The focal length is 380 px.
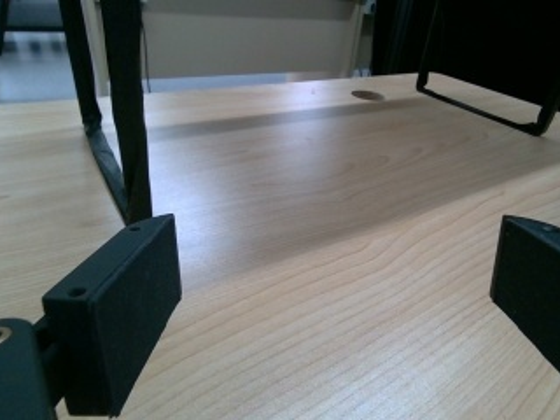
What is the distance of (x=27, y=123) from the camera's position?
394 millimetres

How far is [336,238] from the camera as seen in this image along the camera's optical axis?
25.7 centimetres

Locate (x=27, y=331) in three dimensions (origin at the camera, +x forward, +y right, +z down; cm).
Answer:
(6.4, -4.1, 2.0)

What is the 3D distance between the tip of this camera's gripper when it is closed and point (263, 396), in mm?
87

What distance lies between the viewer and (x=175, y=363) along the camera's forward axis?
171 mm

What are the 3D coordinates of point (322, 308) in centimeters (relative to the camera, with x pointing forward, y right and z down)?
(20.3, 2.3, 5.3)

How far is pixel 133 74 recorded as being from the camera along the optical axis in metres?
0.18

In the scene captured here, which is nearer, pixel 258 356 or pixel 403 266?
pixel 258 356

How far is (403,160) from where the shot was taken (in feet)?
1.24

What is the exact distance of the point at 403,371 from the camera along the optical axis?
172 millimetres

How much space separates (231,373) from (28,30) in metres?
3.63

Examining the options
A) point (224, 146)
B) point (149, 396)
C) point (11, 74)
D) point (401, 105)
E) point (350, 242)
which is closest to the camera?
point (149, 396)

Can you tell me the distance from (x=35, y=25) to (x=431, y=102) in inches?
129.99

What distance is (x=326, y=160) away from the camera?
1.201 feet

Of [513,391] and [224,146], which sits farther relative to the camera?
[224,146]

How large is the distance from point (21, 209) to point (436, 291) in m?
0.28

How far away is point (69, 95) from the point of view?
7.453 ft

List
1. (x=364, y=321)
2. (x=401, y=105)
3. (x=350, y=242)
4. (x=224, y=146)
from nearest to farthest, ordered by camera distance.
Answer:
(x=364, y=321), (x=350, y=242), (x=224, y=146), (x=401, y=105)

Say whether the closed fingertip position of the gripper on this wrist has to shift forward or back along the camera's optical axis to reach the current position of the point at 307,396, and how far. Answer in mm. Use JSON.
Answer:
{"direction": "forward", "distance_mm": 47}

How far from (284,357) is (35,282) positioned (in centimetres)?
13.8

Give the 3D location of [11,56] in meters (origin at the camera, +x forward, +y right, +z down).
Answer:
(2.909, -1.983, -1.134)

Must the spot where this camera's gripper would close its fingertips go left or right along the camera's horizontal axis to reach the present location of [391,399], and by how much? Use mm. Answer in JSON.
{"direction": "right", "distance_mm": 32}

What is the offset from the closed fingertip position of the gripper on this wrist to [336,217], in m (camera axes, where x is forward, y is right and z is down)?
(0.168, 0.027, -0.002)

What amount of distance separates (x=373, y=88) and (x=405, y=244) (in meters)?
0.44

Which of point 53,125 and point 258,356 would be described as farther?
point 53,125

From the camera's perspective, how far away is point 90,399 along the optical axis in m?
0.07

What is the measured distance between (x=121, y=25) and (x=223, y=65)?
58.51 inches
